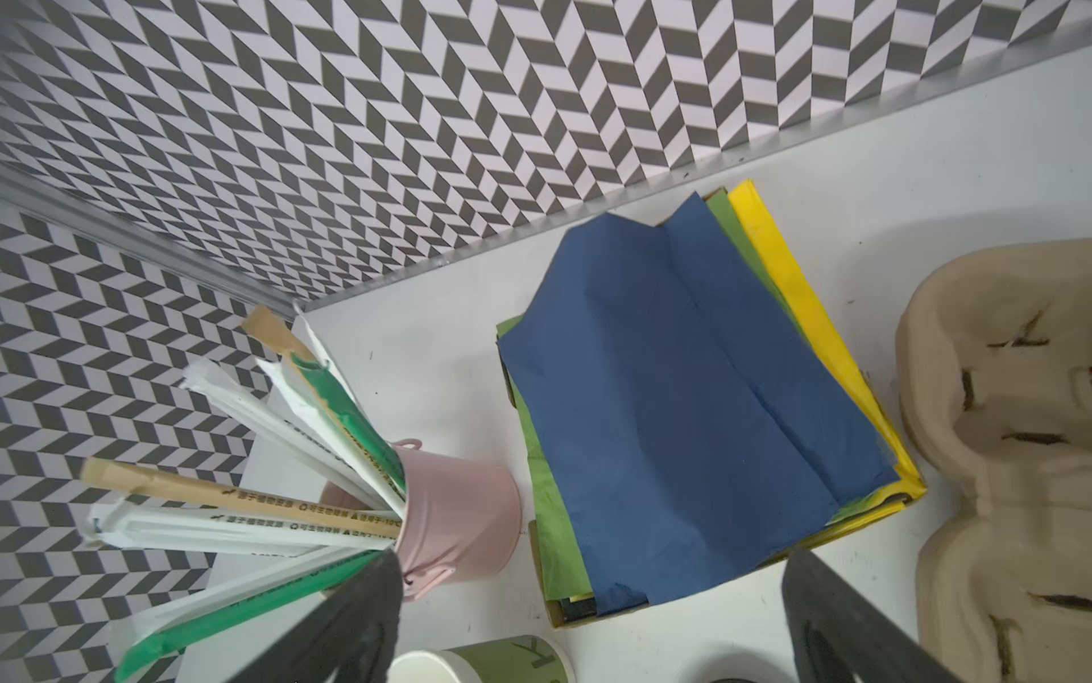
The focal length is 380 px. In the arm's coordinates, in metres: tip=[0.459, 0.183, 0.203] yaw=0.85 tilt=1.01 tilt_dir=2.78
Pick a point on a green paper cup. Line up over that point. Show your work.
Green paper cup: at (525, 658)
Spot straight below the gripper: (673, 565)
Gap right in the picture ~ -0.109 m
Gap up in the picture ~ -0.050 m
Picture right, in the arm's axes = (cos(yaw), sin(yaw)) = (cos(0.85), sin(0.85)) = (0.660, 0.751)
Picture up, in the arm's axes = (-sin(yaw), cos(yaw)) = (-0.751, 0.660)
Move = gap right * picture right + gap up * picture up = -0.109 * (0.660, 0.751) + (-0.050) * (-0.751, 0.660) = (-0.034, -0.115) m
New position = tip + move = (0.459, 0.183) + (-0.034, -0.115) = (0.425, 0.068) m
Length of the move = sqrt((-0.034)**2 + (-0.115)**2) = 0.120 m
Lined up to begin with (within 0.02 m)? 0.120 >= 0.02, so no
